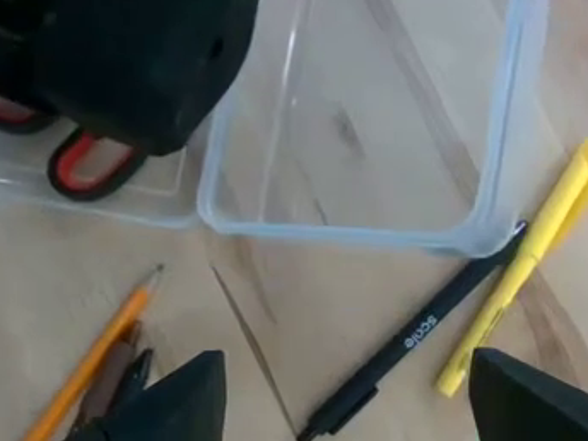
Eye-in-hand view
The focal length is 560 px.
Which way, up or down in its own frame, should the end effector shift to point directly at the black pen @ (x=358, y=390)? down
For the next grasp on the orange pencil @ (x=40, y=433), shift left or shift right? left
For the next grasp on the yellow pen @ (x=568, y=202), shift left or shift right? right
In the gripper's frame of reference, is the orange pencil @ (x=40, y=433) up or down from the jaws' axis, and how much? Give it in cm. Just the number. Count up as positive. -9.1
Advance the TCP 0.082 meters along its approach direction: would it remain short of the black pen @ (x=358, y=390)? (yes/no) Yes.
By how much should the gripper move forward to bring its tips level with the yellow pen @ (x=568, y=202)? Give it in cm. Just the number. 16.0
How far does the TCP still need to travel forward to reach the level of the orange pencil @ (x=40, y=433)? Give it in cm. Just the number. 11.0
